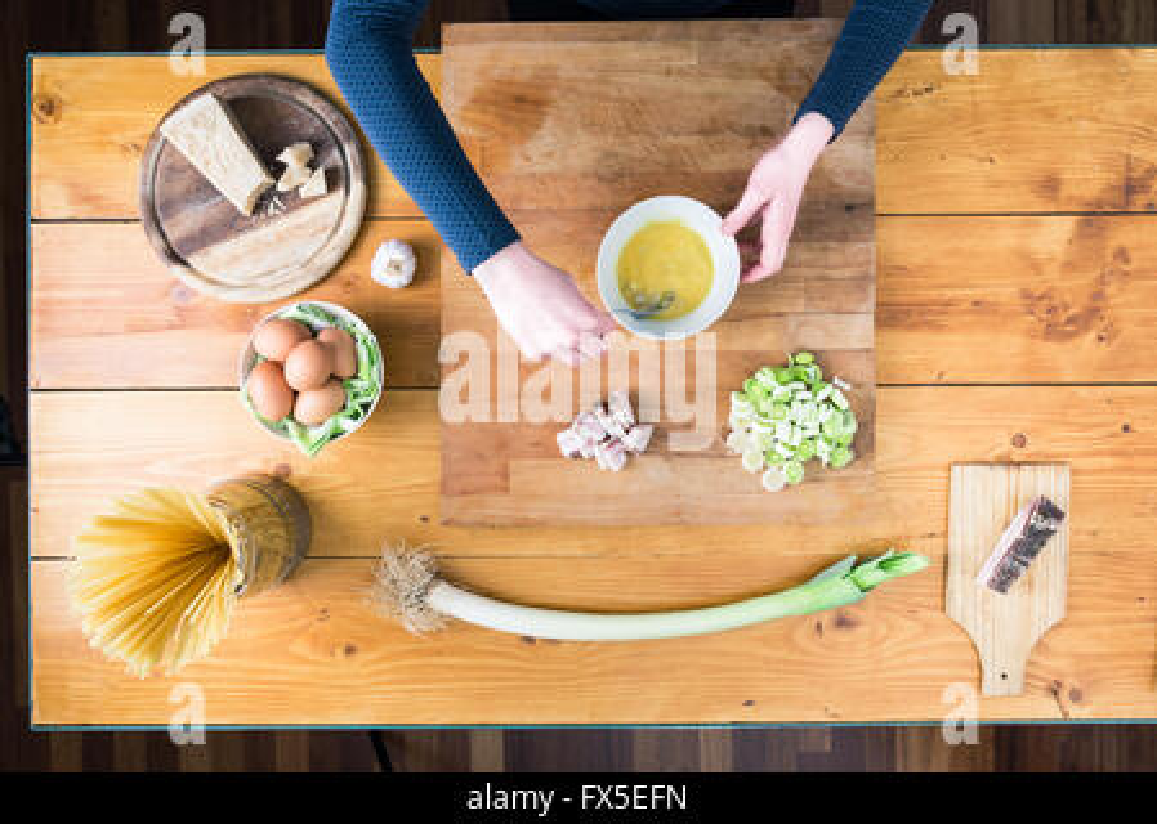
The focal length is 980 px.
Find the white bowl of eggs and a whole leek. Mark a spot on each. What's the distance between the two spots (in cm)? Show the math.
White bowl of eggs: pixel (310, 374), depth ~ 100.3 cm
Whole leek: pixel (452, 601), depth ~ 111.2 cm
Difference across the image ~ 28.4 cm
Depth difference = 111.2 - 100.3 = 10.9 cm
Total distance = sqrt(difference across the image**2 + depth difference**2) = sqrt(28.4**2 + 10.9**2) = 30.4 cm
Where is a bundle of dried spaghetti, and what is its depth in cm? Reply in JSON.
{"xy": [155, 580], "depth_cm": 94.5}
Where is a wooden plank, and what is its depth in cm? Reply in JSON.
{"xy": [632, 160], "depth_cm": 109.4}
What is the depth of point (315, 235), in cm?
110.7
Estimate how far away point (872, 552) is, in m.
1.138
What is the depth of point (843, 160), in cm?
108.3
